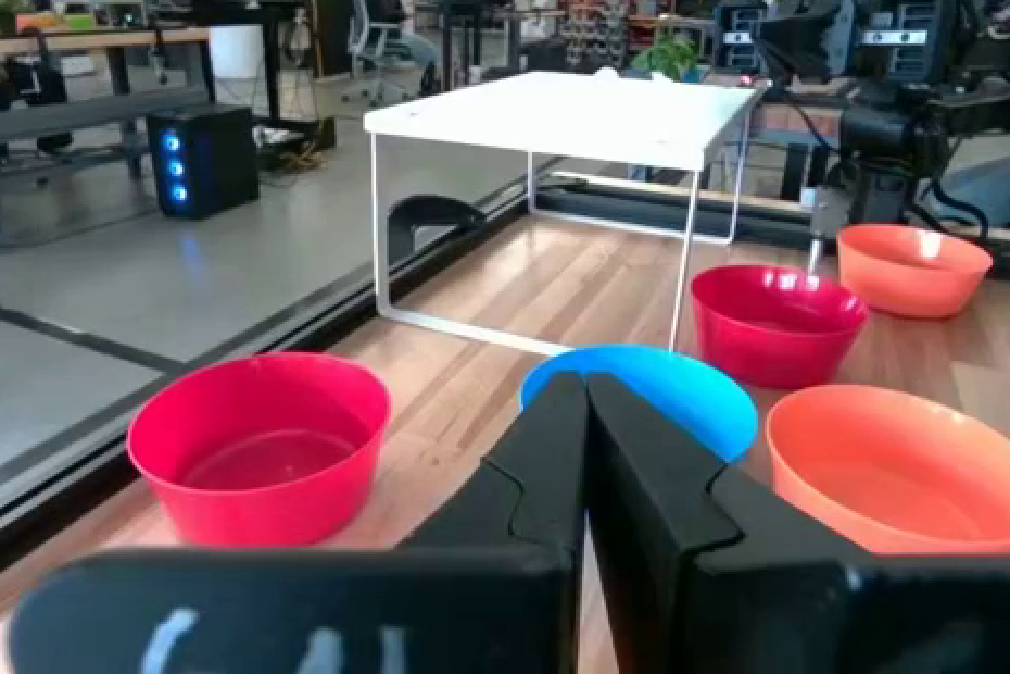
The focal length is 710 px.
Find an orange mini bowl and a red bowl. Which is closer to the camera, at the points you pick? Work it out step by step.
Orange mini bowl: pixel (898, 468), depth ≈ 36.4 cm
Red bowl: pixel (776, 311), depth ≈ 52.8 cm
Compare the depths: 36.4 < 52.8
Answer: orange mini bowl
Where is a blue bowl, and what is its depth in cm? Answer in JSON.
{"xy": [700, 398], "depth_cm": 38.3}
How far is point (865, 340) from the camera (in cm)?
52.5
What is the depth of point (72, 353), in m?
2.048
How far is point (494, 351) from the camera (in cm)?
48.8
